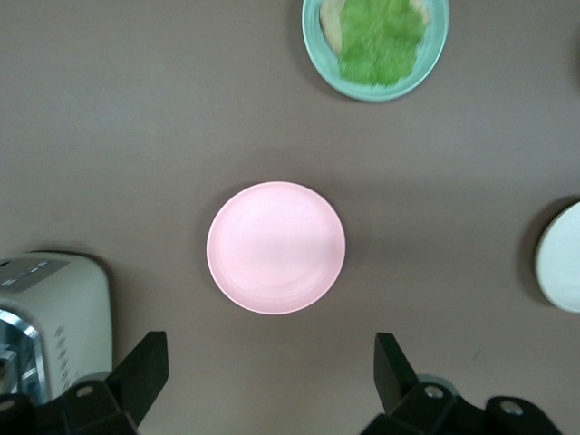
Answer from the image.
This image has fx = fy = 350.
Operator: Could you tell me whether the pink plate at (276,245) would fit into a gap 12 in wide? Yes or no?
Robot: Yes.
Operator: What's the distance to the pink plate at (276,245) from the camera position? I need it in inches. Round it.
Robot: Looking through the camera, the pink plate at (276,245) is about 21 in away.
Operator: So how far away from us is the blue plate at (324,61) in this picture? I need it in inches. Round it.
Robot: The distance from the camera to the blue plate at (324,61) is 18 in.
